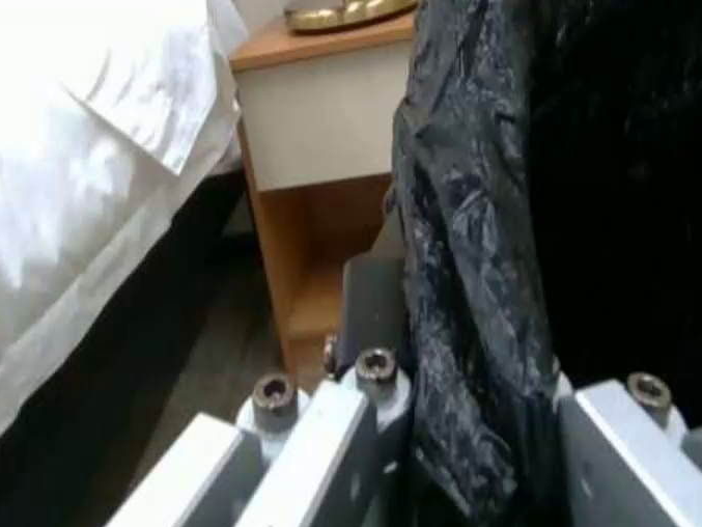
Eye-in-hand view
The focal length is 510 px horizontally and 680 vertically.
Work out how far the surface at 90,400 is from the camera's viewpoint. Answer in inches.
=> roughly 23.3 inches
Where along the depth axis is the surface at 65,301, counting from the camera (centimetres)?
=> roughly 47.0 centimetres
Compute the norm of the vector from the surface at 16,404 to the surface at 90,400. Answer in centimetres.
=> roughly 17.4 centimetres
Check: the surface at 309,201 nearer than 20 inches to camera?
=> no
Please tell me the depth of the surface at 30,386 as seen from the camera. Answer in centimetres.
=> roughly 43.6 centimetres
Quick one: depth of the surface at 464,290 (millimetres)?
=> roughly 97 millimetres
